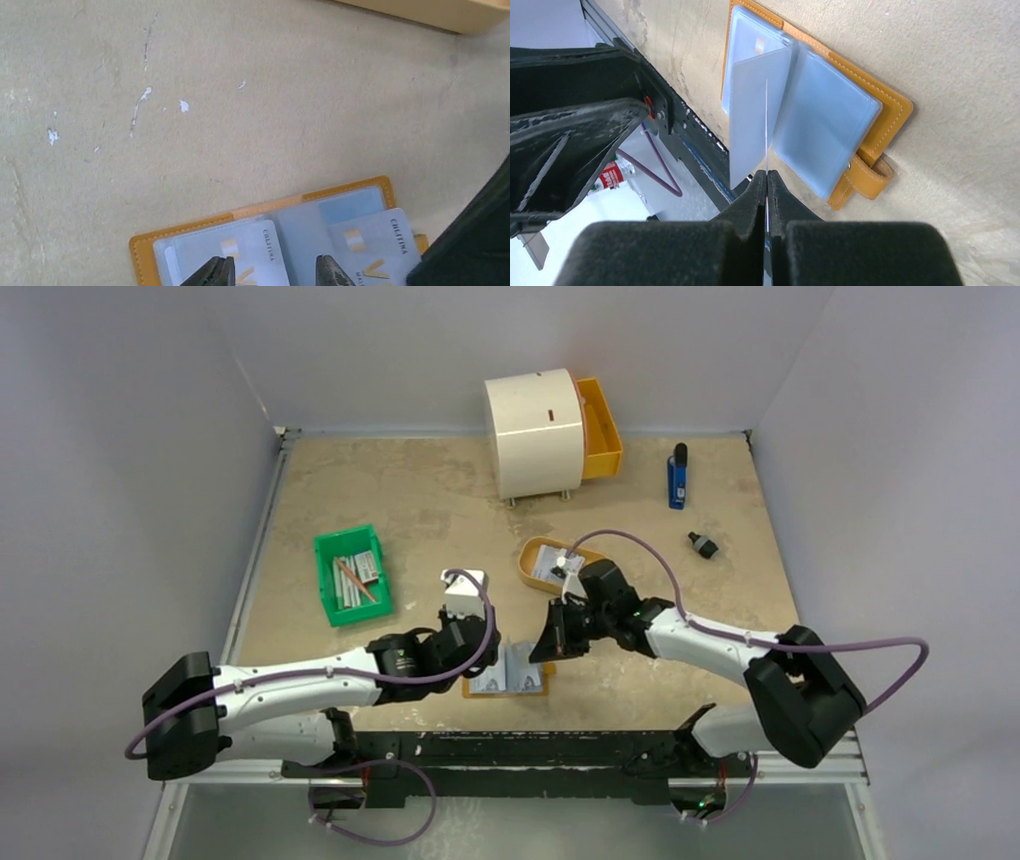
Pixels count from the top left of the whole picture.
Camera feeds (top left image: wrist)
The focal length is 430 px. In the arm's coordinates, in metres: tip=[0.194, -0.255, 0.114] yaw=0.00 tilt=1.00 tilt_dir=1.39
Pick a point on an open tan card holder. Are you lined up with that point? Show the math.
Open tan card holder: pixel (142, 249)
Spot straight below the gripper: (234, 261)
Error right in the image: about -0.050 m
Error up in the image: about 0.007 m
Image right, in the arm's axes = (cos(yaw), sin(yaw)) = (cos(0.00), sin(0.00)) = (1.000, 0.000)
Image up, in the arm's axes = (-sin(yaw), cos(yaw)) = (0.000, 1.000)
Move = error right * image right + error up * image up = -0.050 * (1.000, 0.000) + 0.007 * (0.000, 1.000) = (-0.050, 0.007) m
Goal = tip + move = (0.194, -0.255) + (-0.050, 0.007) = (0.144, -0.248) m
Distance to move = sqrt((-0.050)^2 + 0.007^2) = 0.050 m
Lined up (within 0.02 m)? 0.050 >= 0.02, so no
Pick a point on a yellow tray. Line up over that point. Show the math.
Yellow tray: pixel (425, 7)
Spot straight below the gripper: (234, 261)
Error right in the image: about 0.111 m
Error up in the image: about 0.158 m
Image right, in the arm's axes = (cos(yaw), sin(yaw)) = (cos(0.00), sin(0.00)) = (1.000, 0.000)
Image up, in the arm's axes = (-sin(yaw), cos(yaw)) = (0.000, 1.000)
Move = error right * image right + error up * image up = 0.111 * (1.000, 0.000) + 0.158 * (0.000, 1.000) = (0.111, 0.158) m
Goal = tip + move = (0.194, -0.255) + (0.111, 0.158) = (0.305, -0.097) m
Distance to move = sqrt(0.111^2 + 0.158^2) = 0.193 m
Lined up already (within 0.02 m)? 0.193 >= 0.02, so no
